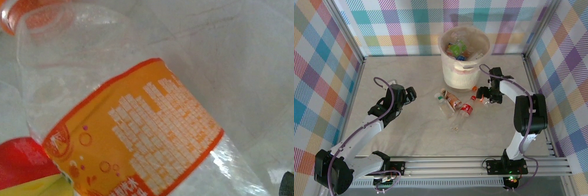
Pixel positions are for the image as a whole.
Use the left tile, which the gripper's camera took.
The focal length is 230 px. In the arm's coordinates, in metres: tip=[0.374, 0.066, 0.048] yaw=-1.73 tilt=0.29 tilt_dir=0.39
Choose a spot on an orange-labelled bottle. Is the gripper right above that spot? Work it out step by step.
Orange-labelled bottle: at (140, 145)
Where the gripper would land: (176, 185)
Offset right in the picture ≈ -0.009 m
Offset up in the picture ≈ 0.024 m
Picture right, in the arm's axes = (cos(yaw), sin(yaw)) = (cos(-1.73), sin(-1.73)) = (-0.159, -0.987)
Picture up, in the arm's axes = (-sin(yaw), cos(yaw)) = (0.987, -0.159)
Move = offset right × picture right + offset up × picture up = -0.009 × (-0.159, -0.987) + 0.024 × (0.987, -0.159) = (0.025, 0.005) m
New position = tip + move = (0.374, 0.066) + (0.025, 0.005) = (0.399, 0.071) m
Length of the move = √(0.025² + 0.005²) = 0.025 m
Lined up (within 0.02 m)? 0.025 ≥ 0.02, so no
